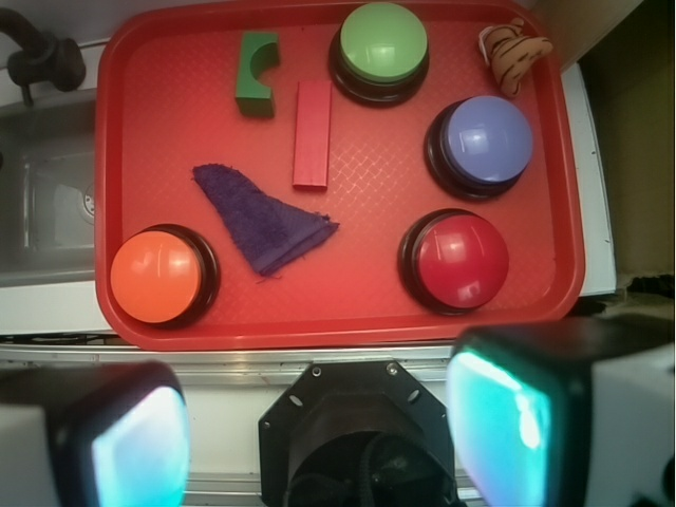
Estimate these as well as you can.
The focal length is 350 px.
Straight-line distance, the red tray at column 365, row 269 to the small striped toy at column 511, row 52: 21 centimeters.
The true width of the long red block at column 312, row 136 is 3 centimeters.
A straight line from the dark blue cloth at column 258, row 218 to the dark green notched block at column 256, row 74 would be 12 centimeters long.
